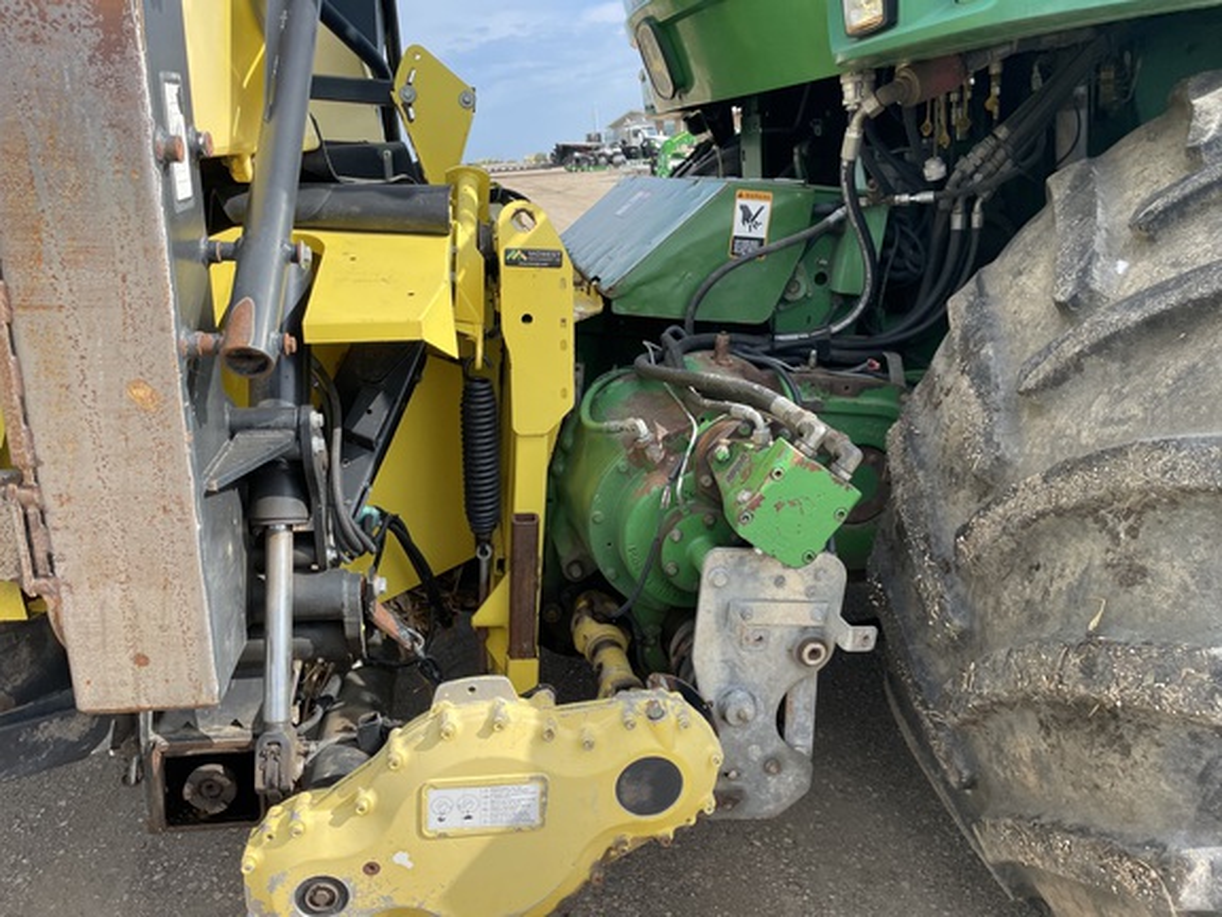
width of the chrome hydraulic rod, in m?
0.03
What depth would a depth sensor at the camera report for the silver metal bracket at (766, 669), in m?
2.33
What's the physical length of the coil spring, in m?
0.25
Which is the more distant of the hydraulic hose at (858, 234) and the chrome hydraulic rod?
hydraulic hose
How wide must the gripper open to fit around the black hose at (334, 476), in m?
0.02
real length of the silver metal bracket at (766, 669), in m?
0.35
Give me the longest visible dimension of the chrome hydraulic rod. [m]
0.26
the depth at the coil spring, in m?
2.56
